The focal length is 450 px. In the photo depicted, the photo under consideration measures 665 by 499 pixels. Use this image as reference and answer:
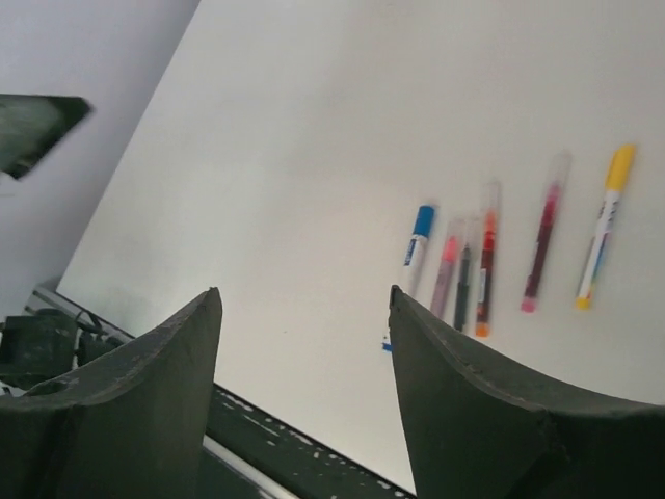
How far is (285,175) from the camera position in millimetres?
567

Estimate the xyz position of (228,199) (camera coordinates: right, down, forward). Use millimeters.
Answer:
(-143, -68, 603)

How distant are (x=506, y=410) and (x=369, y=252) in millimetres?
403

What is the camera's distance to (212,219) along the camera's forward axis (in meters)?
0.604

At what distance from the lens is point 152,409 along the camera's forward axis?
0.265ft

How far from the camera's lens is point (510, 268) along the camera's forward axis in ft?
1.287

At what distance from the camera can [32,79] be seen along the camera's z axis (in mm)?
706

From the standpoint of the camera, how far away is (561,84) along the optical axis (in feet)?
1.416

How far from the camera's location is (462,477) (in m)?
0.081

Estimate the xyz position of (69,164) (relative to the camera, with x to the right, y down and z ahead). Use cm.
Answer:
(-47.3, -15.2, 77.6)

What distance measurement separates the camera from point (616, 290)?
34.9 centimetres

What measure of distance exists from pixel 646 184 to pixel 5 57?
85.9cm

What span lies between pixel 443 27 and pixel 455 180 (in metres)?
0.208

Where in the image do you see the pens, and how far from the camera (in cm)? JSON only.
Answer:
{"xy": [486, 270], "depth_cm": 39.5}

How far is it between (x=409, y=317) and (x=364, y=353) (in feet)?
1.046

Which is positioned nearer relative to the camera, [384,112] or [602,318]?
[602,318]

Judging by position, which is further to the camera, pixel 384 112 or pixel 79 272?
pixel 79 272
